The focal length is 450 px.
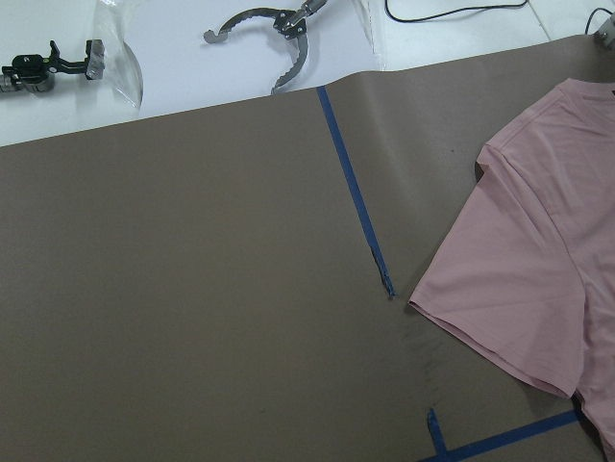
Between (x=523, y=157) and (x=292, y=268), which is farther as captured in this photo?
(x=523, y=157)

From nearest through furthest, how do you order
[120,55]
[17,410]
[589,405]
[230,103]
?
[17,410], [589,405], [230,103], [120,55]

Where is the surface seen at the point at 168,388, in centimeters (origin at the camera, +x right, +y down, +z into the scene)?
(-12.4, 13.8, 39.8)

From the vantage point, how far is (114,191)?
18.06 inches

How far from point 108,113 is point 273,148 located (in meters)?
0.267

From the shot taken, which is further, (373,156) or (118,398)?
(373,156)

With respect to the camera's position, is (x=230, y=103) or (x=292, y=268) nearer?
(x=292, y=268)

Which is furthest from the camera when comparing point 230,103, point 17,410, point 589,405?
point 230,103

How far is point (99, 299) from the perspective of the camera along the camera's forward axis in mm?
421

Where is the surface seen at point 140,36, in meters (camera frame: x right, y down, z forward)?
(-0.242, -0.286, 0.646)

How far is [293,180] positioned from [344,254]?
3.80 inches

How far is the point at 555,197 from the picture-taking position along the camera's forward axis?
48.7cm

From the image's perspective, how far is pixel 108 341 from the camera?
0.409 metres

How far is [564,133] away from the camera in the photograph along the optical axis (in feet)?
1.692

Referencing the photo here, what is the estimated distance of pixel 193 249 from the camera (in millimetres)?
443

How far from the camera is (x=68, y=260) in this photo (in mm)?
432

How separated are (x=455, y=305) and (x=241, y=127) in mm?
292

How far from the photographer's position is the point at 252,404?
1.304ft

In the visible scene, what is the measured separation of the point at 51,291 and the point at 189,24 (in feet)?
1.437

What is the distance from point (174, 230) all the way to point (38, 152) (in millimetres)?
171

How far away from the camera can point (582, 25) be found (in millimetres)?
713

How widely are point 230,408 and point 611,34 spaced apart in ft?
2.004

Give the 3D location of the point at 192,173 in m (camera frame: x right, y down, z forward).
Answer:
(-0.121, -0.063, 0.471)
